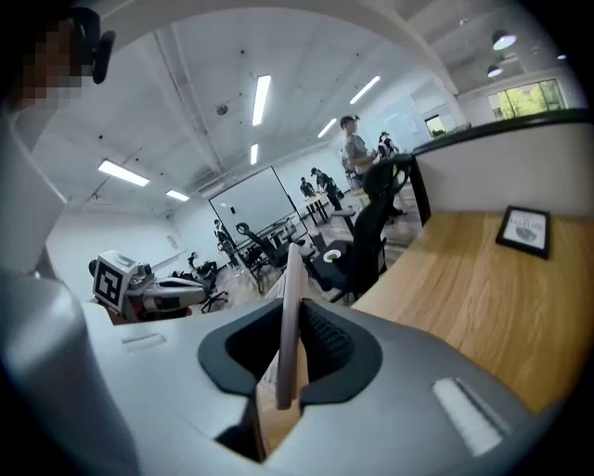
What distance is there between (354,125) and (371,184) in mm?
1941

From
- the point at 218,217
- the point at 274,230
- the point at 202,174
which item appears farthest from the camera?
the point at 202,174

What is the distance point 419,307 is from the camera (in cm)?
21.8

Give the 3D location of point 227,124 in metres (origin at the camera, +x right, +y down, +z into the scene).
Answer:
(-1.855, -3.059, 3.026)

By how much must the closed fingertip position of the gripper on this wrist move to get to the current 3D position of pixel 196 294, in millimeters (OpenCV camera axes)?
(-163, 48, 94)

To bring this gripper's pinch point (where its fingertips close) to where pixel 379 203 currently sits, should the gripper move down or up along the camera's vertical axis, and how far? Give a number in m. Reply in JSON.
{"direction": "up", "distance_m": 0.190}

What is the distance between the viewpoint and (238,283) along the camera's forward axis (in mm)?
3217

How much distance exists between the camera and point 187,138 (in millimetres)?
2470

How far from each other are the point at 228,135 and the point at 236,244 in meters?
3.57

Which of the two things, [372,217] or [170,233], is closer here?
[372,217]

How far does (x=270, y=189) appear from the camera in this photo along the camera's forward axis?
2.40 metres

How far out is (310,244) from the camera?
120.11 inches

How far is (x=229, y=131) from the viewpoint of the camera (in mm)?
3378

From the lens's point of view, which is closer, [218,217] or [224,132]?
[218,217]

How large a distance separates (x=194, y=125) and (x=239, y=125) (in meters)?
1.57

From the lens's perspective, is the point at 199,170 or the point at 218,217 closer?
the point at 218,217

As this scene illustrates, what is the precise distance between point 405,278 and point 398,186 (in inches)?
18.10

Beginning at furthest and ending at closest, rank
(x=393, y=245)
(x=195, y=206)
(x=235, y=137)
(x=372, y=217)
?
1. (x=195, y=206)
2. (x=235, y=137)
3. (x=393, y=245)
4. (x=372, y=217)

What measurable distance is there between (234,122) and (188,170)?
2124 mm

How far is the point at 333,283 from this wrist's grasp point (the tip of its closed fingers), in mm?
970

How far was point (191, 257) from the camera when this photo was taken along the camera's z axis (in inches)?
198.11

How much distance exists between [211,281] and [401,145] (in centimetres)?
700.2

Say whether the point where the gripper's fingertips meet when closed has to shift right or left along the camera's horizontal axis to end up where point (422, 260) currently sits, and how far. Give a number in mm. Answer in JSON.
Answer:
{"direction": "right", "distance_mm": 362}

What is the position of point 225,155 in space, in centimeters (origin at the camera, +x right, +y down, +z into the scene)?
(-258.1, -292.7, 442.1)

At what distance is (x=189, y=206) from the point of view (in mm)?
4943

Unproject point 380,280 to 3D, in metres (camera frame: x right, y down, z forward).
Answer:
(0.239, 0.125, 0.346)

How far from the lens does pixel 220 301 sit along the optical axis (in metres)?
2.72
